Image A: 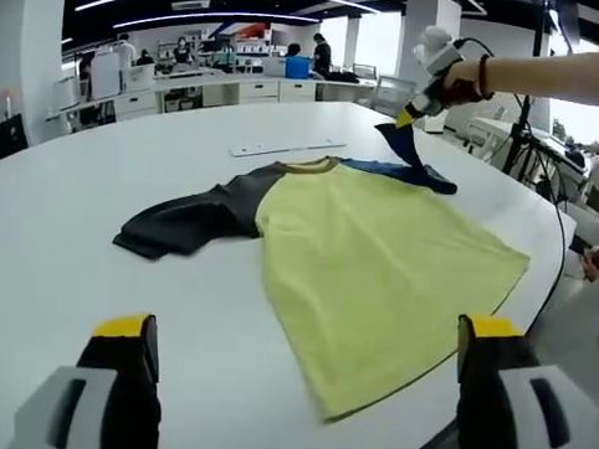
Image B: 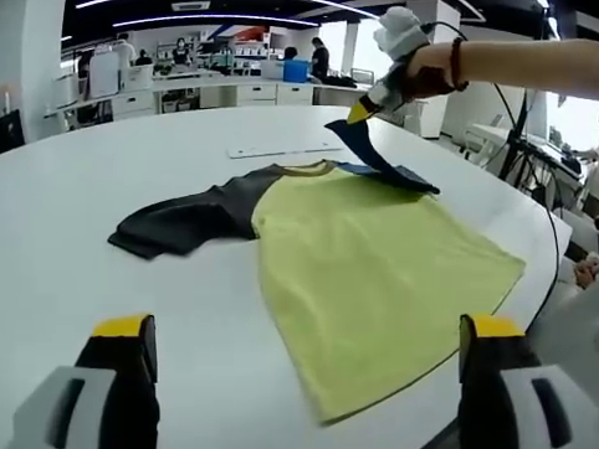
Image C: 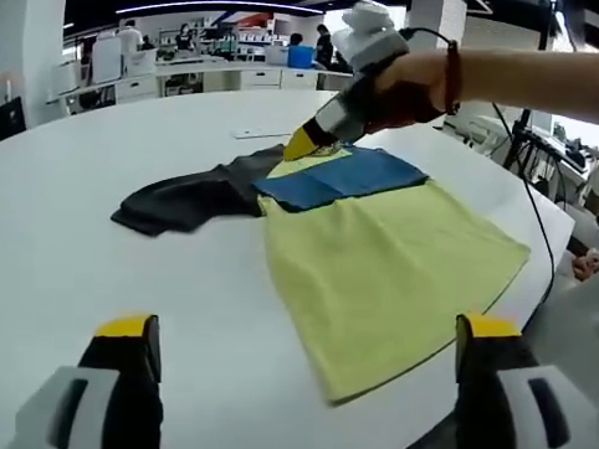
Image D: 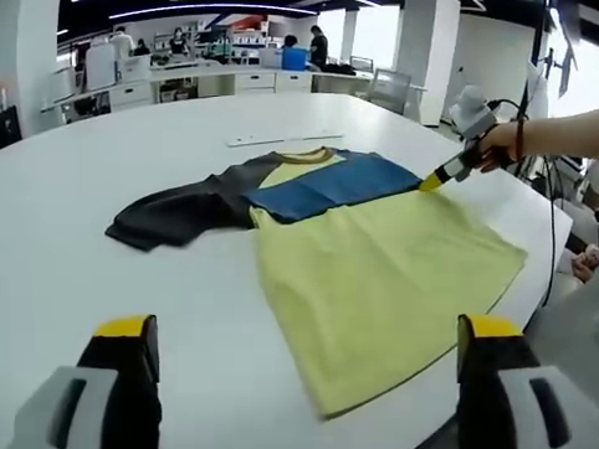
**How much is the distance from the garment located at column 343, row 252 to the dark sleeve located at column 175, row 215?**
Estimated: 208 millimeters.

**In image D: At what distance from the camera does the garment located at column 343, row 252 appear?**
That's 290 millimeters.

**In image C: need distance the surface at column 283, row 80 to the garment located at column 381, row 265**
Estimated: 2436 millimeters.

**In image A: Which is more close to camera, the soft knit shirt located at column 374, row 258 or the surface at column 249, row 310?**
The surface at column 249, row 310 is nearer the lens.

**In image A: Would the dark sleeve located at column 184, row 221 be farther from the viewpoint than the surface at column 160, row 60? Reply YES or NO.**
NO.

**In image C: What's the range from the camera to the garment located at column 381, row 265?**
Somewhere near 266 millimeters.

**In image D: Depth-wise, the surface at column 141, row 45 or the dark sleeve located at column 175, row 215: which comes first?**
The dark sleeve located at column 175, row 215 is closer to the camera.

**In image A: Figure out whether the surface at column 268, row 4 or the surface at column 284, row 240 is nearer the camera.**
The surface at column 284, row 240 is closer to the camera.

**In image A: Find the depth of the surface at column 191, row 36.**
Depth: 4828 millimeters.

